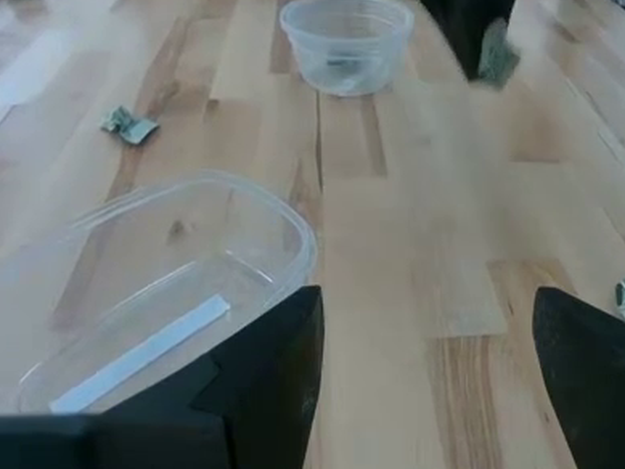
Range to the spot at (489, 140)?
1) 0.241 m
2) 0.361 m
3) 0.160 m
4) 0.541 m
2
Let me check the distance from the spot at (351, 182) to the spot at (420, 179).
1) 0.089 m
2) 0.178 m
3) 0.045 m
3
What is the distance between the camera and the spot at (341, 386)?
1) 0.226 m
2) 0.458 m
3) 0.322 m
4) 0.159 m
1
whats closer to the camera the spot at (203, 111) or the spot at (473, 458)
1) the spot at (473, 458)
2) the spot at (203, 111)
1
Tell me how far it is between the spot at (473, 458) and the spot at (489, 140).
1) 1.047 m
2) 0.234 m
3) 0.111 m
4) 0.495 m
2
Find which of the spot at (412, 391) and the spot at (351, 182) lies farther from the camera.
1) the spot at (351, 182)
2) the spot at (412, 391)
1
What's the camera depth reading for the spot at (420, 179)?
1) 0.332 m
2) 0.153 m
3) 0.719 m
1
